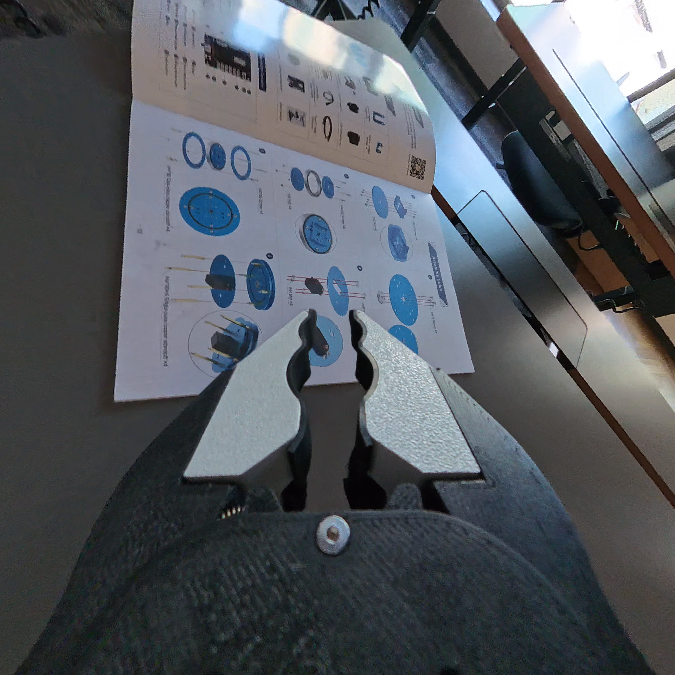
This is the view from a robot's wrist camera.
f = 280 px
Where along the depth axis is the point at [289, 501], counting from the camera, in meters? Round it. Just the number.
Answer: 0.17
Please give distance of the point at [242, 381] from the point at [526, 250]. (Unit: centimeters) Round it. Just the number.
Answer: 46
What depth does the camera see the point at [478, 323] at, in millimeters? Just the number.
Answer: 307
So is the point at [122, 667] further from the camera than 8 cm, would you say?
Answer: No
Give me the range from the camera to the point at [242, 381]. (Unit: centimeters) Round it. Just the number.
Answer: 9
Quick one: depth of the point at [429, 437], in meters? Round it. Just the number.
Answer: 0.07
